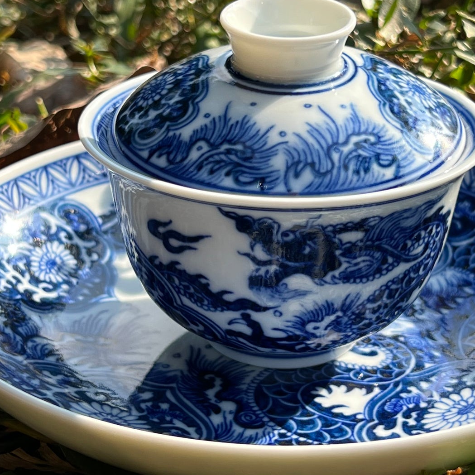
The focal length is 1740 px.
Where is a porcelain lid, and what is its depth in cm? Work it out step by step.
Pixel: (290, 110)
Opposite edges: (120, 107), (473, 117)
Span in the image = sqrt((473 - 120)**2 + (117 - 107)**2) = 353 px
Actual span ~ 7.8 cm
Depth = focal length * actual span / span in the image = 1740 * 7.8 / 353 = 38.4 cm
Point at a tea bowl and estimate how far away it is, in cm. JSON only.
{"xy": [284, 181], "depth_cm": 37.5}
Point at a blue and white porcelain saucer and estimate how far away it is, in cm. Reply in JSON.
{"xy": [251, 419], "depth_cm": 39.7}
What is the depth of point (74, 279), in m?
0.45
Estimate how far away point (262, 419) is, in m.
0.40
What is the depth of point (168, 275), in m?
0.40
